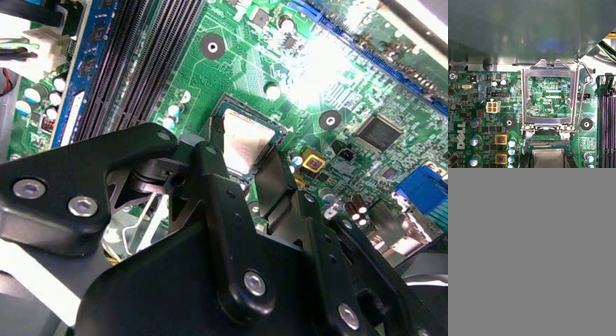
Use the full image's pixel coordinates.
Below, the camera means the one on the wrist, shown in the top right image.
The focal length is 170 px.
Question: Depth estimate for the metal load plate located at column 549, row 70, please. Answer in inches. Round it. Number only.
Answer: 6

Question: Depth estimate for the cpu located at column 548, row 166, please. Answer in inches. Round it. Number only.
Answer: 6

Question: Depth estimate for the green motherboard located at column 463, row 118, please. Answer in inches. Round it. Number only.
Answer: 7

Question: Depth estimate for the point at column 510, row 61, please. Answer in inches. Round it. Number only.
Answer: 6

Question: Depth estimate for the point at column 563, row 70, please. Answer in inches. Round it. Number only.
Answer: 6

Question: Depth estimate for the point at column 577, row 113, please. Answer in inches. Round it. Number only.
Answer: 6

